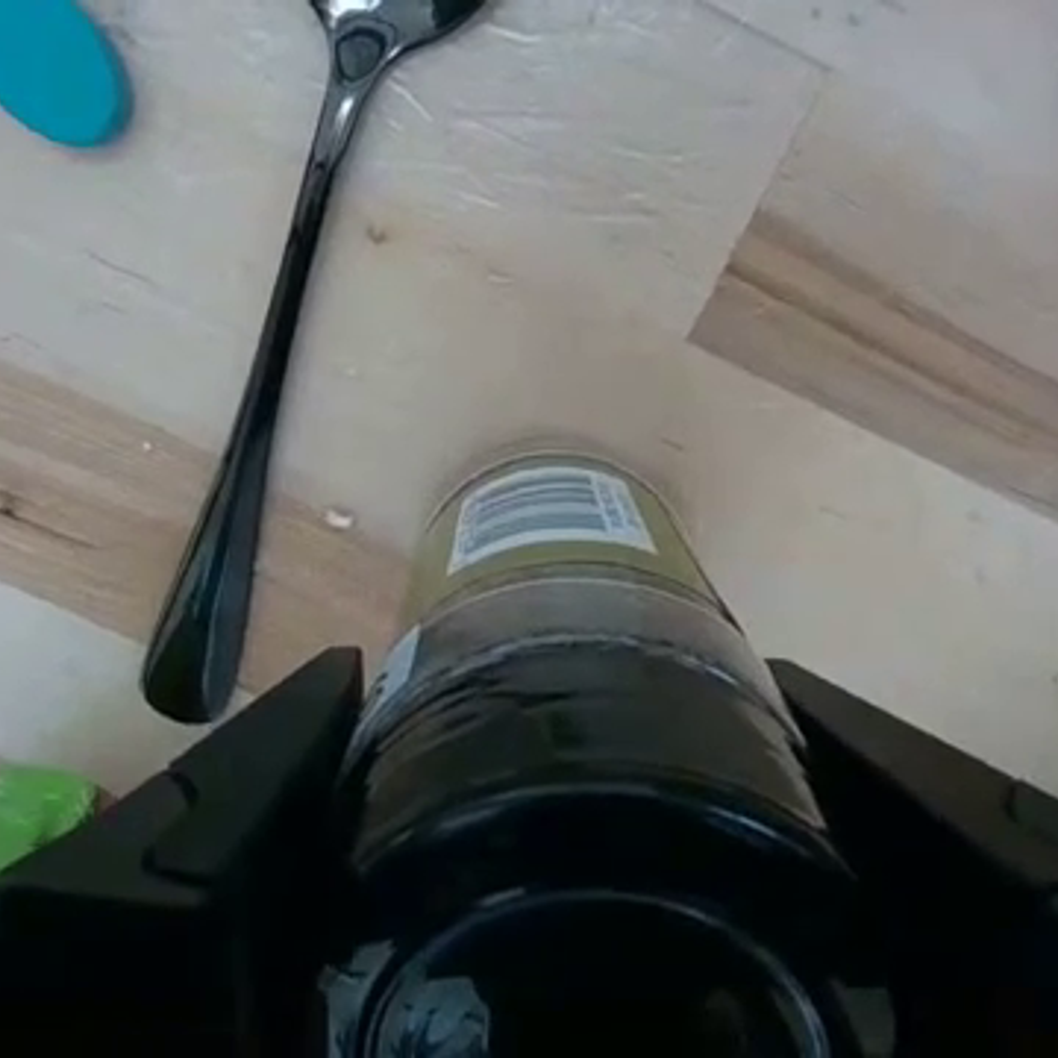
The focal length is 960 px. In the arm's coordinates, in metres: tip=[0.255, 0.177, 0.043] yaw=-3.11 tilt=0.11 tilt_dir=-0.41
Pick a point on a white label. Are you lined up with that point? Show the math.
White label: at (551, 504)
Where the gripper would land: (564, 697)
Offset right in the picture ≈ -0.002 m
Offset up in the picture ≈ 0.017 m
Picture right, in the arm's axes = (cos(yaw), sin(yaw)) = (cos(-3.11), sin(-3.11)) = (-1.000, -0.032)
Picture up, in the arm's axes = (-sin(yaw), cos(yaw)) = (0.032, -1.000)
Move = offset right × picture right + offset up × picture up = -0.002 × (-1.000, -0.032) + 0.017 × (0.032, -1.000) = (0.003, -0.017) m
Target = tip + move = (0.255, 0.177) + (0.003, -0.017) = (0.258, 0.160) m
Length of the move = √(0.003² + (-0.017)²) = 0.017 m
Lined up (within 0.02 m)? 0.017 < 0.02, so yes
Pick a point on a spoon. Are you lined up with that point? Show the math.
Spoon: at (362, 48)
Where the gripper would land: (564, 697)
Offset right in the picture ≈ -0.033 m
Offset up in the picture ≈ 0.075 m
Picture right, in the arm's axes = (cos(yaw), sin(yaw)) = (cos(-3.11), sin(-3.11)) = (-1.000, -0.032)
Picture up, in the arm's axes = (-sin(yaw), cos(yaw)) = (0.032, -1.000)
Move = offset right × picture right + offset up × picture up = -0.033 × (-1.000, -0.032) + 0.075 × (0.032, -1.000) = (0.035, -0.074) m
Target = tip + move = (0.255, 0.177) + (0.035, -0.074) = (0.290, 0.103) m
Length of the move = √(0.035² + (-0.074)²) = 0.082 m
Lined up (within 0.02 m)? 0.082 ≥ 0.02, so no
